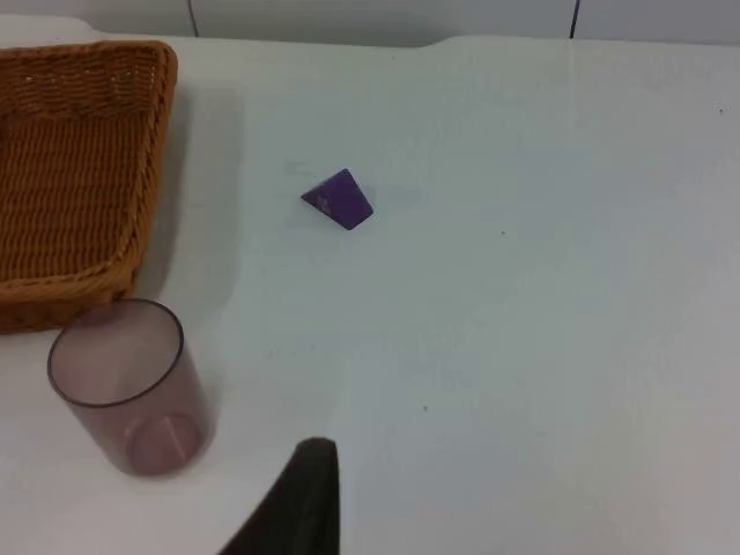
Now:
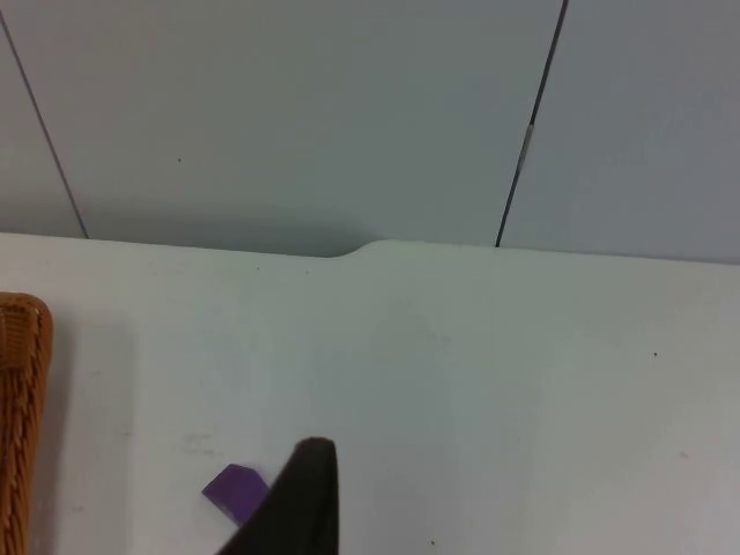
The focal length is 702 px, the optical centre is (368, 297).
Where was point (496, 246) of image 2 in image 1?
[570, 38]
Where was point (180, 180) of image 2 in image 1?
out of view
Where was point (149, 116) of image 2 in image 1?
out of view
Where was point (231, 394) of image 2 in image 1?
[325, 138]
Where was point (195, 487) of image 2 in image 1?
[295, 194]
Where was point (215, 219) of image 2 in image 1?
[311, 18]
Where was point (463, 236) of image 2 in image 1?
[539, 26]
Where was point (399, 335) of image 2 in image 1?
[477, 100]
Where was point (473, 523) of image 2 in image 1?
[541, 220]
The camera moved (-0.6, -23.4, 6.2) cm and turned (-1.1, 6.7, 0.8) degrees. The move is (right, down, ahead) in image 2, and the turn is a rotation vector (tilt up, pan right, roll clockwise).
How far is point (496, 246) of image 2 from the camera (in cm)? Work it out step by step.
Match in image 1: (570, 38)
Lens distortion: small
Without the rotation = (570, 38) rotated by (1.1, -6.7, -0.8) degrees = (481, 27)
Parallax in y = 27 - 246 = -219 px
Pixels from centre = 27 - 297 = -270 px
Depth = (focal length * move down - pixels from centre * move ahead) / parallax = (702 * (-23.4) - (-270) * 6.2) / (-219) = (-16426.8 - (-1674)) / (-219) = -14752.8 / (-219) = 67.4 cm
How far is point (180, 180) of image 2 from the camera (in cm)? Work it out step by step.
Match in image 1: out of view, so can't triangulate
Depth by eye: about 63.5 cm
